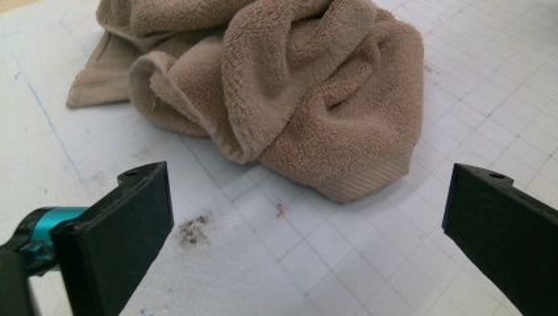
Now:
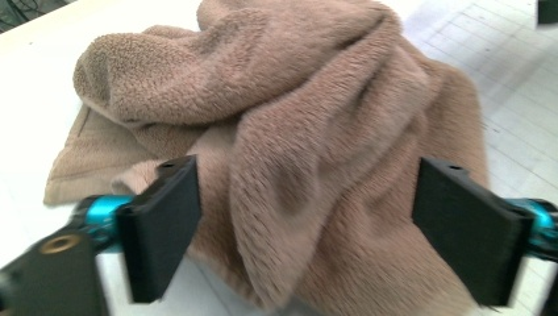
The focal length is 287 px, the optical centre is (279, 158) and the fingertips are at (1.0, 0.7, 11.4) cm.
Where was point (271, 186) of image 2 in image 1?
[251, 54]
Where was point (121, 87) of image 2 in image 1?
[142, 3]
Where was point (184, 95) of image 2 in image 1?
[192, 2]
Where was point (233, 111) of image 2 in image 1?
[228, 11]
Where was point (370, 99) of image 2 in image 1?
[329, 12]
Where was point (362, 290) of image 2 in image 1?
[317, 150]
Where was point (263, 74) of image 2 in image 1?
out of view
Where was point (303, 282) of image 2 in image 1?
[273, 149]
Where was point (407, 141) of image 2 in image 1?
[363, 67]
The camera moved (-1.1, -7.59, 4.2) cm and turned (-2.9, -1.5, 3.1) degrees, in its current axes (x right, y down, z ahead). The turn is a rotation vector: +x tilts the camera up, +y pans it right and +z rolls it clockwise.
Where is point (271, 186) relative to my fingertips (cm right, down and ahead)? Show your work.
Match in image 1: (251, 54)
Lens distortion: small
Corrected for the turn = (251, 54) rotated by (2.9, 1.5, -3.1) degrees = (252, 39)
Shift in y = 39 - 186 = -147 px
Pixels from centre = 39 - 158 = -119 px
Depth = (focal length · move down - pixels from centre · move ahead) / shift = (287 · (-7.59) - (-119) · 4.2) / (-147) = (-2178.33 - (-499.8)) / (-147) = -1678.53 / (-147) = 11.4 cm
Right of the camera = (x - centre x) · depth / focal length = (271 - 279) · 11.4 / 287 = -0.3 cm
Down from the camera = (y - centre y) · depth / focal length = (186 - 158) · 11.4 / 287 = 1.1 cm
Offset = (right, down, depth) - fingertips = (-0.3, 1.1, 11.4) - (1.0, 0.7, 11.4) = (-1.3, 0.4, 0.0) cm
Is that point where the fingertips would close? yes
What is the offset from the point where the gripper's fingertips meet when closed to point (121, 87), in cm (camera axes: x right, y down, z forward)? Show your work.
Match in image 1: (142, 3)
Lens distortion: small
Corrected for the turn = (142, 3) rotated by (2.9, 1.5, -3.1) degrees = (139, -7)
Shift in y = -7 - 87 = -94 px
Pixels from centre = -7 - 158 = -165 px
Depth = (focal length · move down - pixels from centre · move ahead) / shift = (287 · (-7.59) - (-165) · 4.2) / (-94) = (-2178.33 - (-693)) / (-94) = -1485.33 / (-94) = 15.8 cm
Right of the camera = (x - centre x) · depth / focal length = (121 - 279) · 15.8 / 287 = -8.7 cm
Down from the camera = (y - centre y) · depth / focal length = (87 - 158) · 15.8 / 287 = -3.9 cm
Offset = (right, down, depth) - fingertips = (-8.7, -3.9, 15.8) - (1.0, 0.7, 11.4) = (-9.7, -4.6, 4.4) cm
Is that point where the fingertips would close? no
